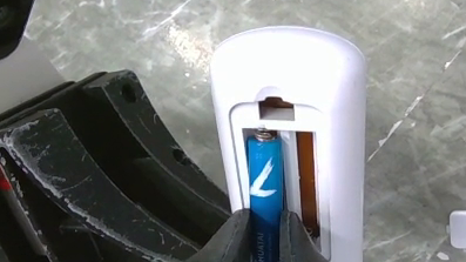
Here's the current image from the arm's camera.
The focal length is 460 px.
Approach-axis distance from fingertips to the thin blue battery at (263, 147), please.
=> approximately 10 millimetres
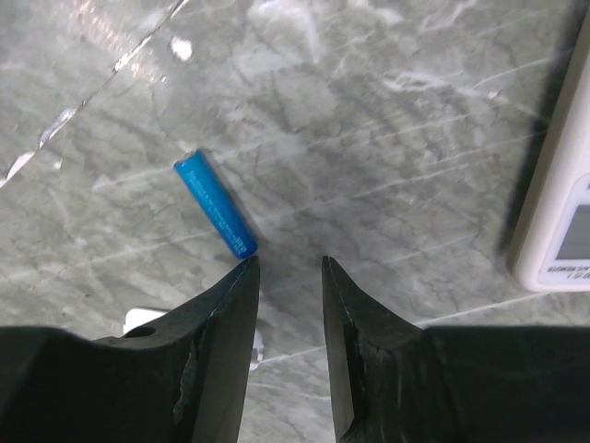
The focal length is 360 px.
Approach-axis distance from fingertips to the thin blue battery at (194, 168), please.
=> approximately 14 millimetres
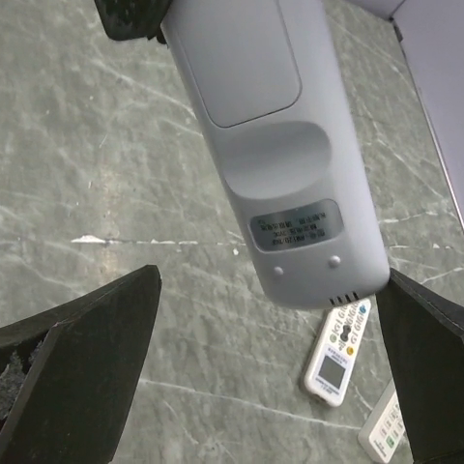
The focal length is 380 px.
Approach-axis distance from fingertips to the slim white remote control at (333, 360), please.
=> approximately 67 millimetres
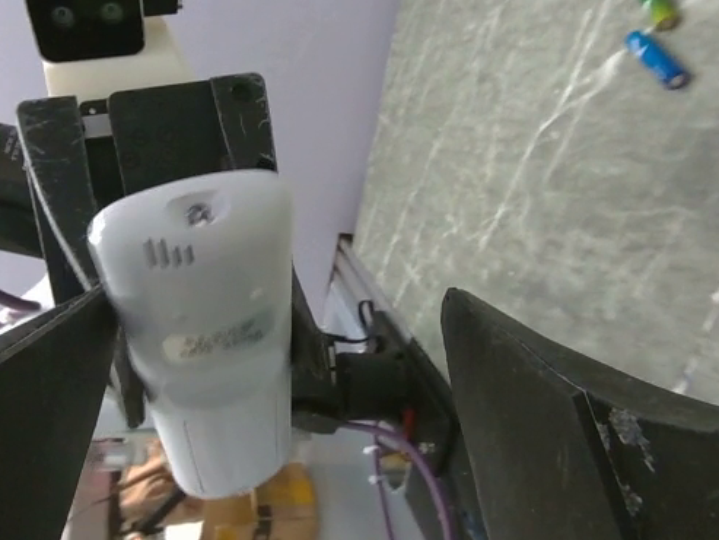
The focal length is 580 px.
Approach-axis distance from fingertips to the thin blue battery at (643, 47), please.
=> approximately 178 millimetres
